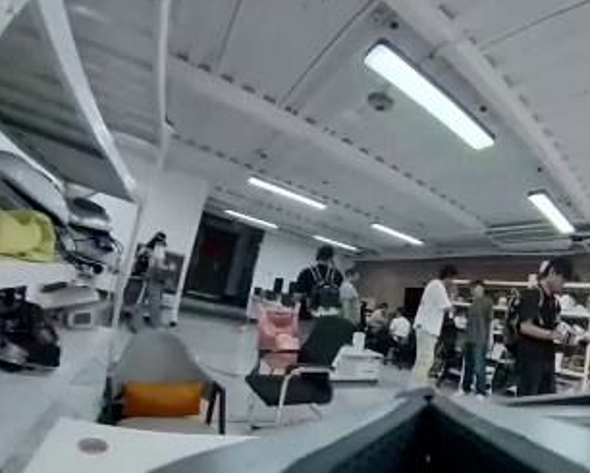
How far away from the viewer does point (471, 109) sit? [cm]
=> About 207.9 centimeters.
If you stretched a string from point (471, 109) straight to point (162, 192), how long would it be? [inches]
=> Around 211.3 inches.
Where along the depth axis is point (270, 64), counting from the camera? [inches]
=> The camera is 101.1 inches from point (270, 64).
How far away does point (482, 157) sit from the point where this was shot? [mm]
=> Maybe 2630 millimeters.
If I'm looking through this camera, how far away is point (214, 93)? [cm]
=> The camera is 297.9 centimeters from point (214, 93).
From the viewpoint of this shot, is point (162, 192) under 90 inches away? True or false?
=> False.
